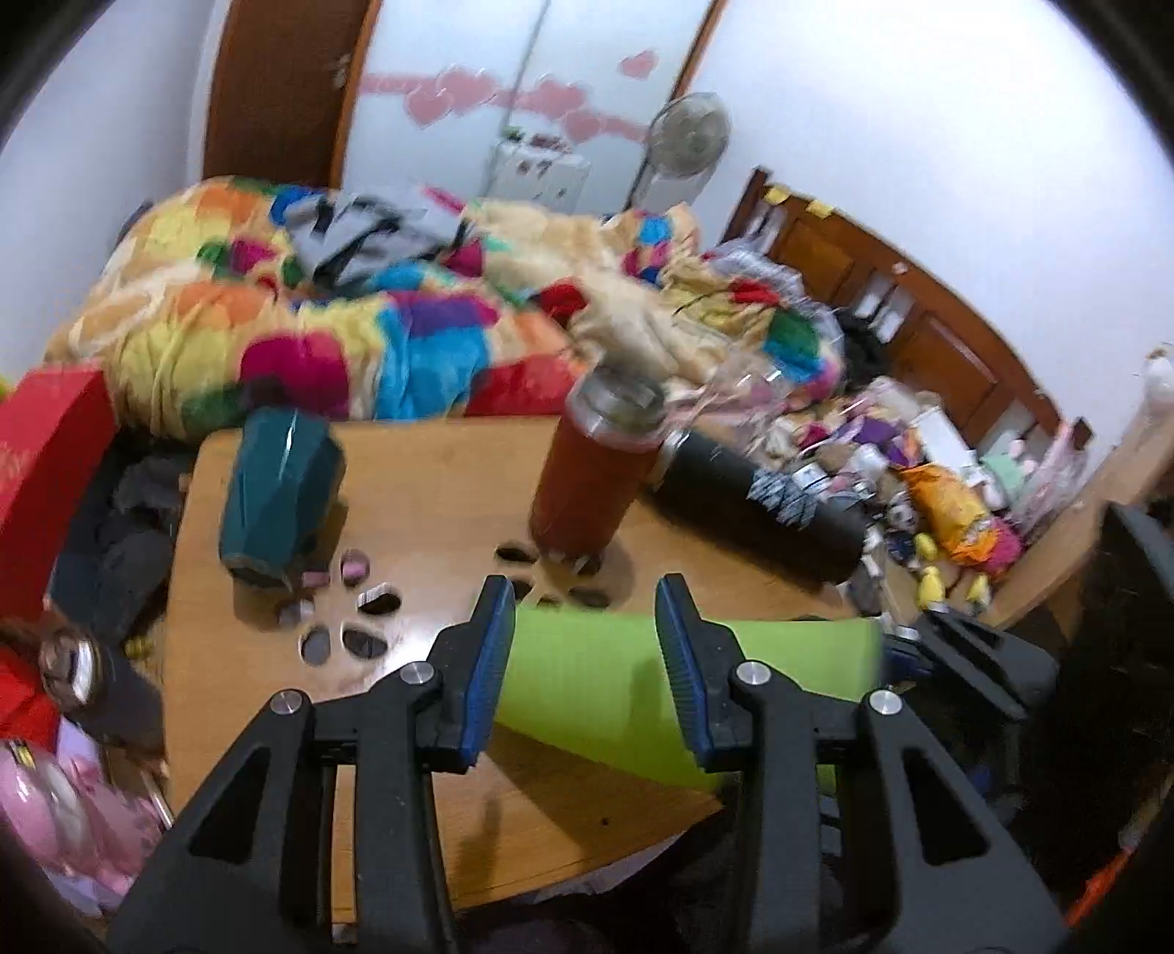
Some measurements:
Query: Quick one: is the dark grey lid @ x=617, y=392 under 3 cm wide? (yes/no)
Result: No.
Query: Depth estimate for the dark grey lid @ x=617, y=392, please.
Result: Close to 23.0 cm.
